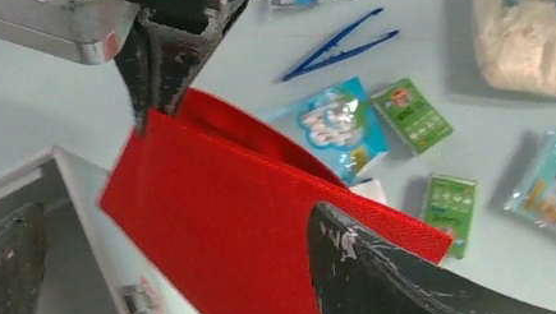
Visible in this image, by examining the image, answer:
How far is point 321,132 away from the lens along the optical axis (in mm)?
477

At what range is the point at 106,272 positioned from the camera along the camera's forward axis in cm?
36.4

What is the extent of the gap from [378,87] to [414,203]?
0.103m

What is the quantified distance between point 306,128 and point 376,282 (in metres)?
0.382

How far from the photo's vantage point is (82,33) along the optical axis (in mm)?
100

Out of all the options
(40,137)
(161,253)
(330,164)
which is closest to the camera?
(161,253)

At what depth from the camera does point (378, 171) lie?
1.586 feet

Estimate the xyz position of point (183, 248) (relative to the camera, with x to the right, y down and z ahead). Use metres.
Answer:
(-0.046, 0.044, 0.263)

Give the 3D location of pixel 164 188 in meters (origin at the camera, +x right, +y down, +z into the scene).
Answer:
(-0.054, 0.015, 0.254)

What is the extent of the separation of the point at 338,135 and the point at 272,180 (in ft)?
0.841

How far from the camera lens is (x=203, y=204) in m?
0.245

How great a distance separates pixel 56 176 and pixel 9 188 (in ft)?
0.136

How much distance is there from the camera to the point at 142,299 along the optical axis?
0.393 meters

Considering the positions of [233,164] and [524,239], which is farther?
[524,239]

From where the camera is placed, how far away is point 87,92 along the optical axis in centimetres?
51.0

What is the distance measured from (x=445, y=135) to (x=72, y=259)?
336mm

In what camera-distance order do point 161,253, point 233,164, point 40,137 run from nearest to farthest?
point 233,164, point 161,253, point 40,137

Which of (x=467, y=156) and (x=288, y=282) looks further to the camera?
(x=467, y=156)

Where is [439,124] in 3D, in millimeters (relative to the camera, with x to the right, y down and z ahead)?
(126, -27, 471)

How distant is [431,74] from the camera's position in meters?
0.497

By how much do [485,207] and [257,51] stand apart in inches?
9.06

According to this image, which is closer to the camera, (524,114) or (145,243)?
(145,243)

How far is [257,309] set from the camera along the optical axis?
0.255 m
